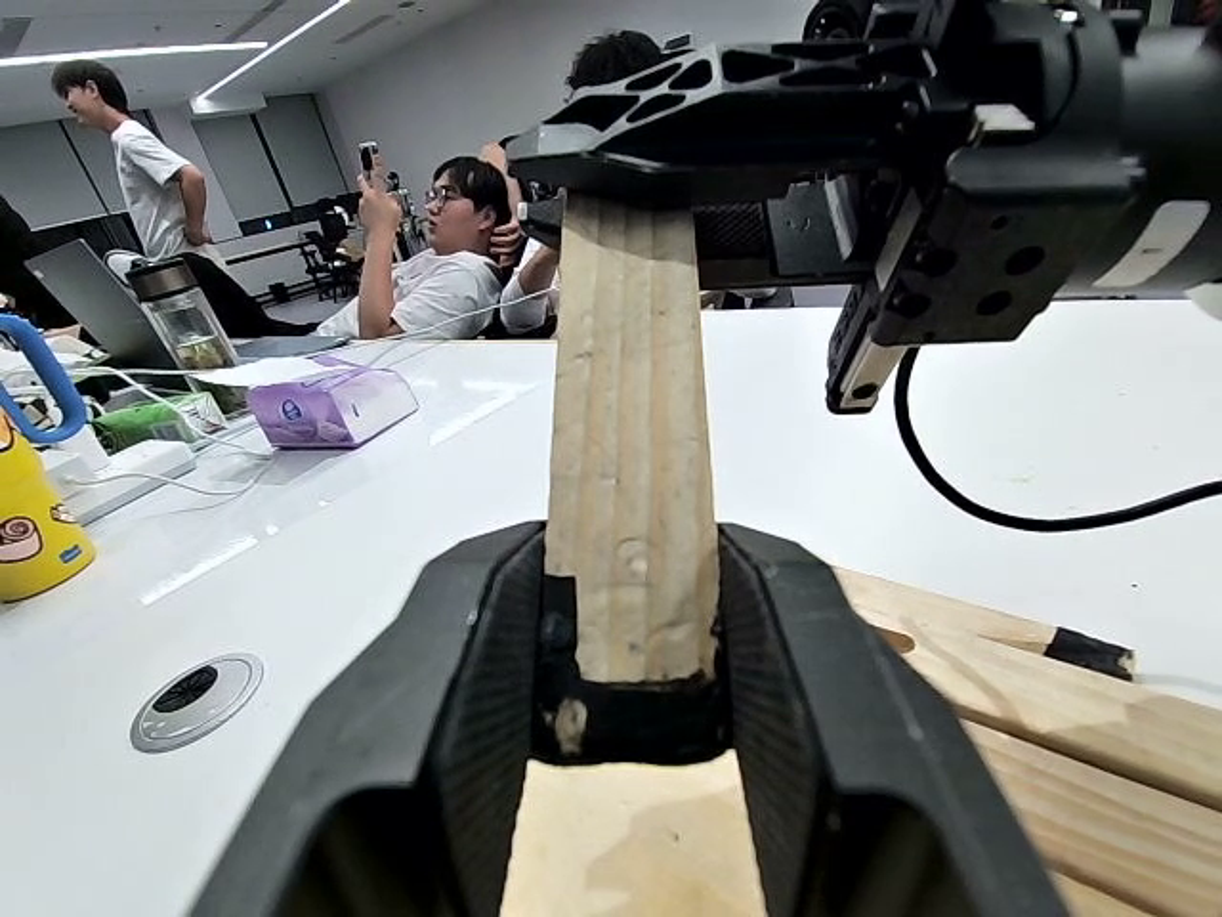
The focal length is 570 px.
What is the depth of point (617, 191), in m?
0.125
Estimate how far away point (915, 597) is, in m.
0.229
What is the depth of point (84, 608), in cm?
39.2
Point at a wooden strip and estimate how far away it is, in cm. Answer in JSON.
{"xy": [631, 516], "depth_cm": 9.2}
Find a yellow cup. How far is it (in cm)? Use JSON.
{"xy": [44, 545], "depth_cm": 42.5}
